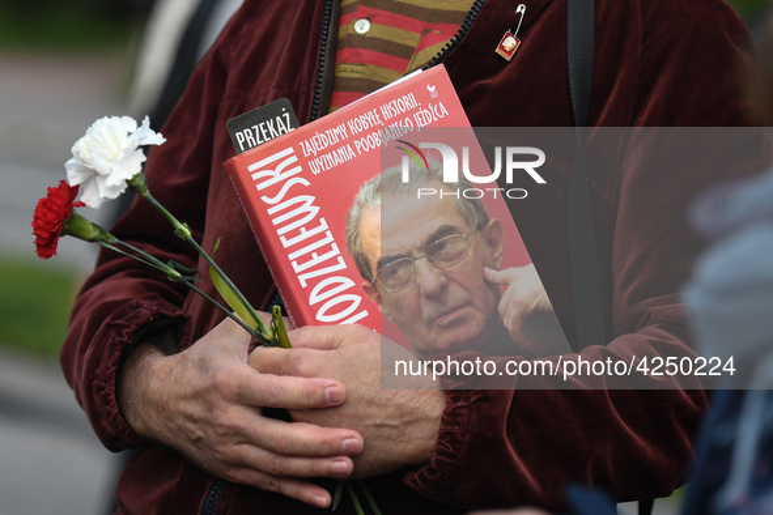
(1) What's the distance from my viewpoint to the metal badge seen at x=512, y=37 (m)? Tell me briefly.
Solution: Close to 0.768 m.
(2) Please report the distance between the lens and the red book cover seen at x=330, y=183. I need it in m. Tell me briefly.
Solution: I'd say 0.711 m.
(3) Length of the metal badge seen at x=512, y=37 (longest side) (m)? Tell me briefly.
Solution: It measures roughly 0.041 m.
